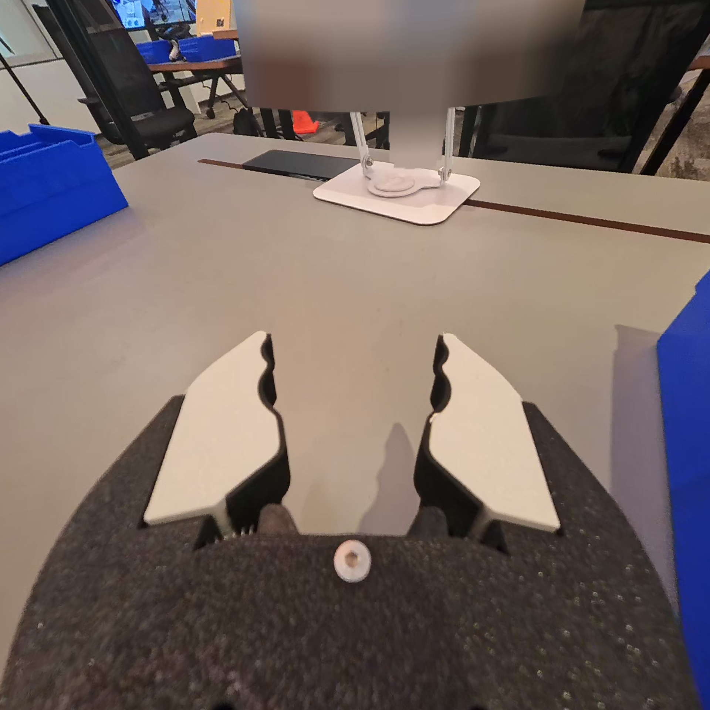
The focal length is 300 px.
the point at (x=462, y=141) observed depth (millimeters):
1153
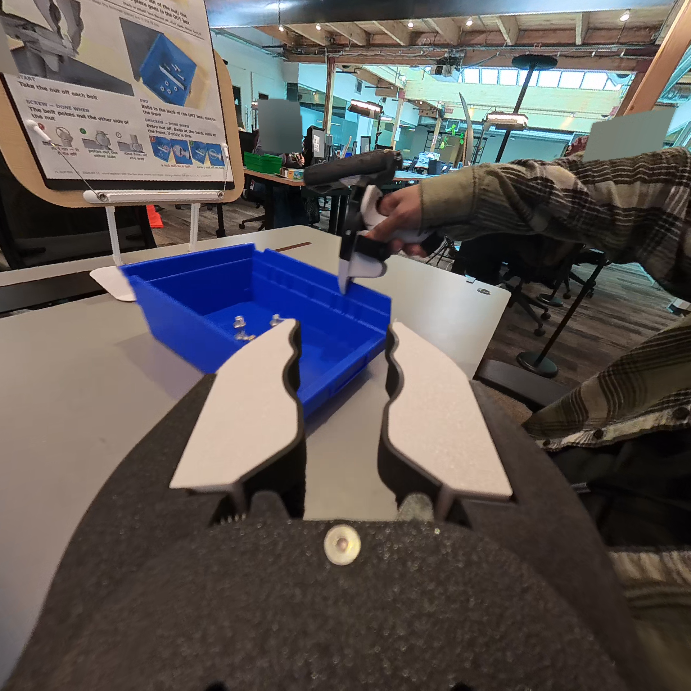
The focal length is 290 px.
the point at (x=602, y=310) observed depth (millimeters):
2919
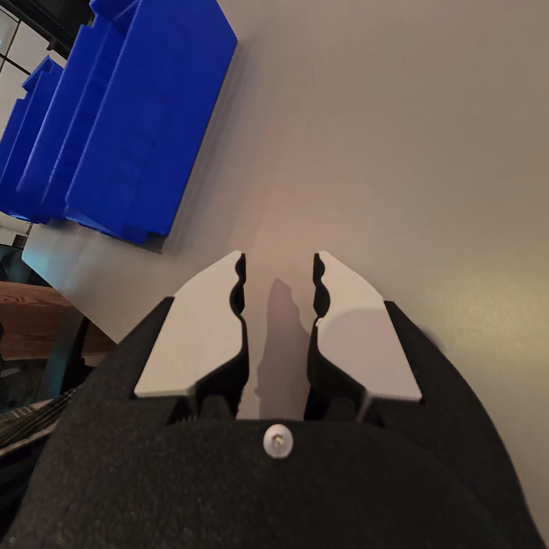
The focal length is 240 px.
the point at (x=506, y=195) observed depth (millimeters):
128
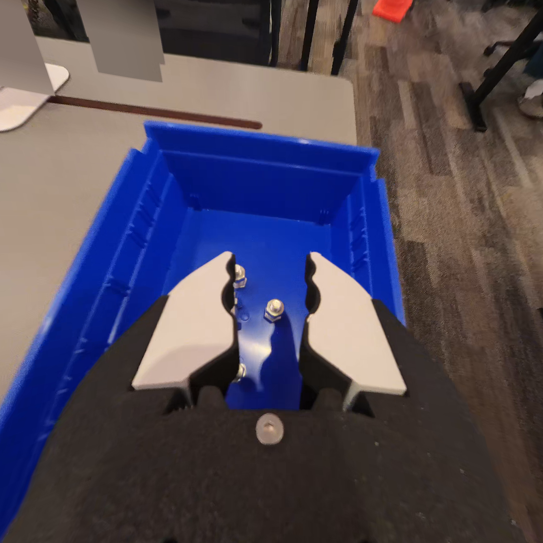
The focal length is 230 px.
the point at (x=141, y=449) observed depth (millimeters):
46
